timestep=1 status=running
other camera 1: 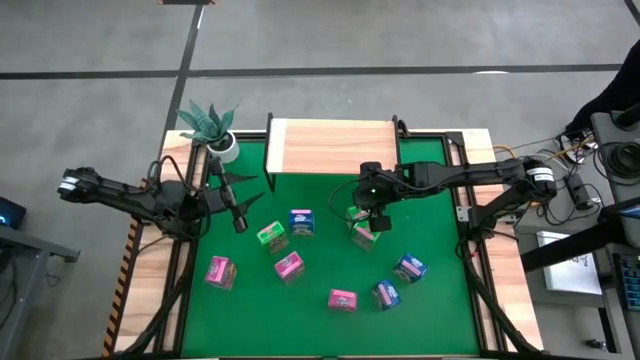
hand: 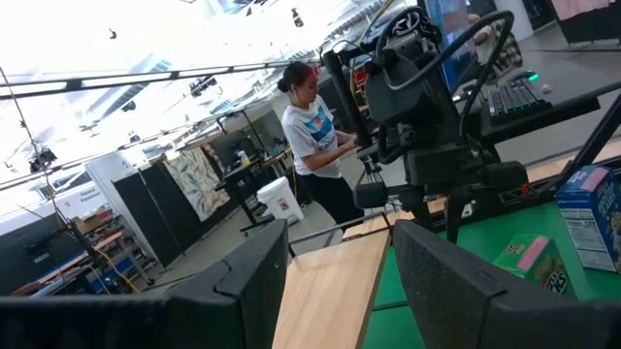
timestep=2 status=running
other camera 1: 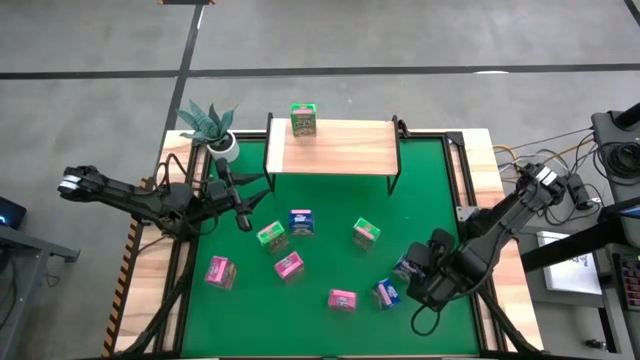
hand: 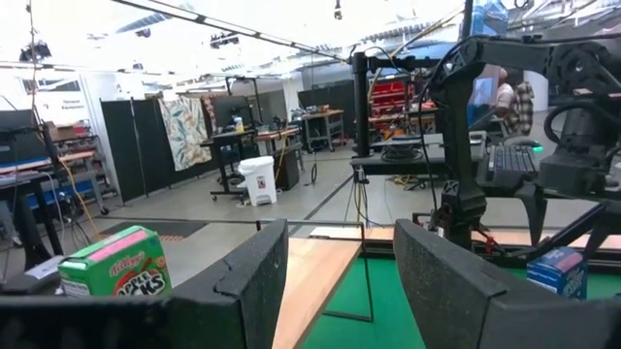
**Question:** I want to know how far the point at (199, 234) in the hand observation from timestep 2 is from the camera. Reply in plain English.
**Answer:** From the lens, the point at (199, 234) in the hand observation from timestep 2 is about 338 centimeters away.

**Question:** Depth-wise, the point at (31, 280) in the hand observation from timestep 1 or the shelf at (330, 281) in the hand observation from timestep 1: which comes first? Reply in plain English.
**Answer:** Comparing the point at (31, 280) in the hand observation from timestep 1 and the shelf at (330, 281) in the hand observation from timestep 1, the smaller distance from the camera belongs to the shelf at (330, 281) in the hand observation from timestep 1.

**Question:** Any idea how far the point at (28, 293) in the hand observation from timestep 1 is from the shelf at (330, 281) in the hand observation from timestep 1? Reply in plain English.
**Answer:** The shelf at (330, 281) in the hand observation from timestep 1 lies at a distance from the point at (28, 293) in the hand observation from timestep 1 of about 322 centimeters.

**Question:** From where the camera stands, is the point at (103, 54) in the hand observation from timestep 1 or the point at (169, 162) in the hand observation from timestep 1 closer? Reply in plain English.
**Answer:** In the depth comparison of the point at (103, 54) in the hand observation from timestep 1 and the point at (169, 162) in the hand observation from timestep 1, the closer one is the point at (103, 54) in the hand observation from timestep 1.

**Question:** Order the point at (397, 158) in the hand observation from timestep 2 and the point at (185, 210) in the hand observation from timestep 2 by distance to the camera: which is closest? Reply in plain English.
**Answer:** Between the point at (185, 210) in the hand observation from timestep 2 and the point at (397, 158) in the hand observation from timestep 2, the nearer to the camera turns out to be the point at (397, 158) in the hand observation from timestep 2.

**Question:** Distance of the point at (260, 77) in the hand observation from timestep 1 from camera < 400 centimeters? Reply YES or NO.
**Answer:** NO

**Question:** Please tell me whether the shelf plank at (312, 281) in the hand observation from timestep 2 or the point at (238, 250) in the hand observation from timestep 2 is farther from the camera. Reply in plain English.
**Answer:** Of the two, the shelf plank at (312, 281) in the hand observation from timestep 2 and the point at (238, 250) in the hand observation from timestep 2, the farther is the shelf plank at (312, 281) in the hand observation from timestep 2.

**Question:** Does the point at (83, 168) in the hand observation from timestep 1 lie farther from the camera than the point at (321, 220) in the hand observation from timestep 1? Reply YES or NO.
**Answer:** YES

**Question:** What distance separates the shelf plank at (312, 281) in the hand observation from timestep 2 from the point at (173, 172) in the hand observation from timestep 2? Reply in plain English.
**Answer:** distance from the shelf plank at (312, 281) in the hand observation from timestep 2 to the point at (173, 172) in the hand observation from timestep 2 is roughly 569 centimeters

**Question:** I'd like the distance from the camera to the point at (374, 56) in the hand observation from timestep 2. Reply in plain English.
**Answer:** The range from the camera to the point at (374, 56) in the hand observation from timestep 2 is 116 centimeters.

